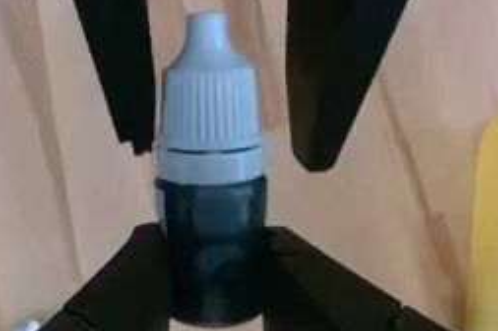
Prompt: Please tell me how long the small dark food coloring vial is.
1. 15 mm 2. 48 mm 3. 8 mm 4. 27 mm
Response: 2

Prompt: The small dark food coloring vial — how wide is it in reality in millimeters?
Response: 16 mm

